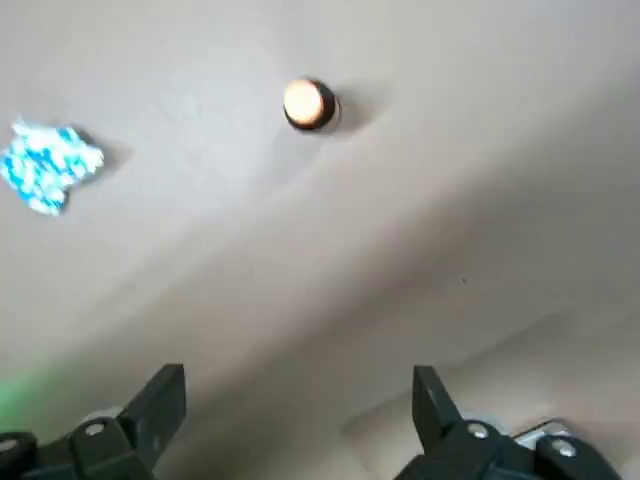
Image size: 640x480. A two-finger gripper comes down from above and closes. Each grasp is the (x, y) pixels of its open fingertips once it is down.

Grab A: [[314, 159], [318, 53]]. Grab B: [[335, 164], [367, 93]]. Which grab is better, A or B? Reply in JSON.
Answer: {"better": "A", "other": "misses"}

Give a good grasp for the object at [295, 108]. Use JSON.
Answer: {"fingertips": [[296, 143], [330, 73]]}

